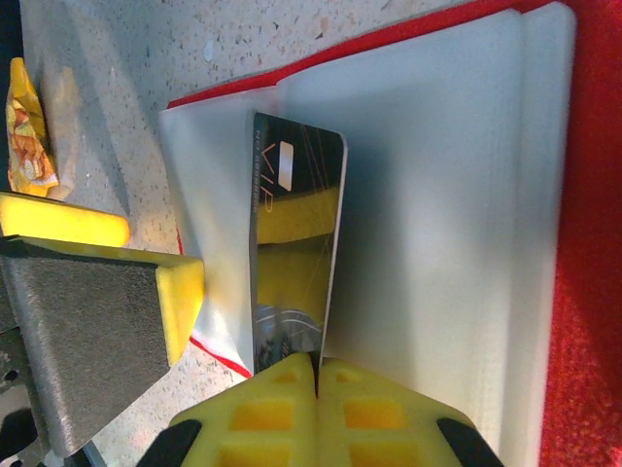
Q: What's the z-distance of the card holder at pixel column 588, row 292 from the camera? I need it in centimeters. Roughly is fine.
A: Estimated at 6 cm.
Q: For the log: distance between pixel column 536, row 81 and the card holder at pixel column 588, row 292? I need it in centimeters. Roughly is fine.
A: Around 4 cm.
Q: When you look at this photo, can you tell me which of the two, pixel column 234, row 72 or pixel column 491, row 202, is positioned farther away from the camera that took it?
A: Pixel column 234, row 72 is more distant.
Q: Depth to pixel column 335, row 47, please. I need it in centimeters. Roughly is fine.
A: 10 cm or so.
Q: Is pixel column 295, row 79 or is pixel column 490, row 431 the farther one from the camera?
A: pixel column 295, row 79
